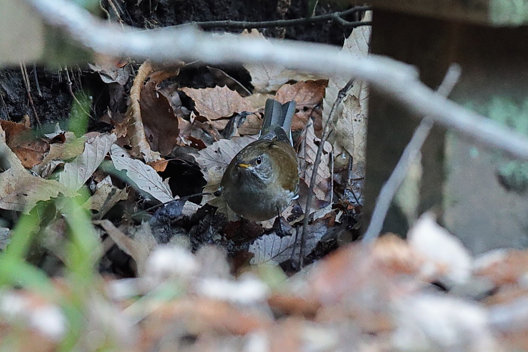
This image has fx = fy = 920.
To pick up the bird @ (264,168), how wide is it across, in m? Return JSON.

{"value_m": 0.078}

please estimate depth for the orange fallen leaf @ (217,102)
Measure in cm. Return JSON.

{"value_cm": 114.3}

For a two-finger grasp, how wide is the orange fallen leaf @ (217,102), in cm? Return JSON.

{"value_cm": 4.1}

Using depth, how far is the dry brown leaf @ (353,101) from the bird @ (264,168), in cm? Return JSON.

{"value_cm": 12.6}

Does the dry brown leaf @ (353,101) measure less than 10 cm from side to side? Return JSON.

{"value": true}

